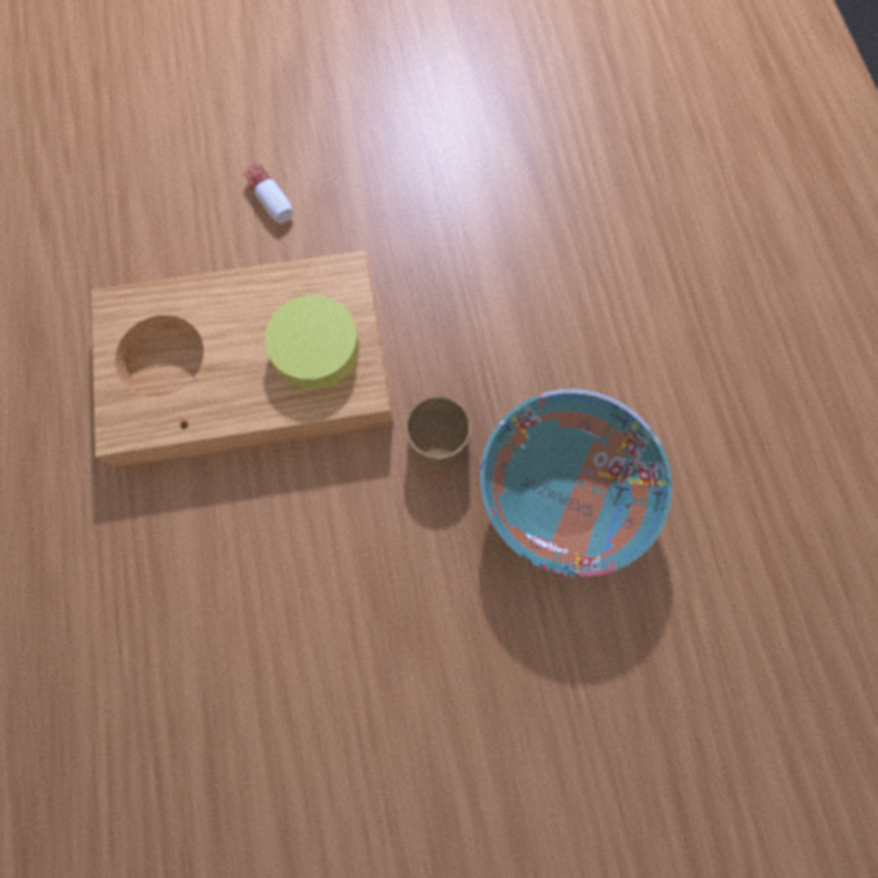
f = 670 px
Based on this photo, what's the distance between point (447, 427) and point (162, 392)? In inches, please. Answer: 6.3 inches.
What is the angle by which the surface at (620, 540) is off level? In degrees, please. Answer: 51 deg.
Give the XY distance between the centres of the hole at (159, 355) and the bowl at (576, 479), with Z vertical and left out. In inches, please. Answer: 8.9 inches.
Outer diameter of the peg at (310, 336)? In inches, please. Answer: 1.9 inches.
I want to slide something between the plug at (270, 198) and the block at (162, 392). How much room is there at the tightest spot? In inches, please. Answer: 1.6 inches.
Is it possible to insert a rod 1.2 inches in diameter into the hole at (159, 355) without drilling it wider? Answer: Yep.
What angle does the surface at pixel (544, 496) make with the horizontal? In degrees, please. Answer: 0 deg.
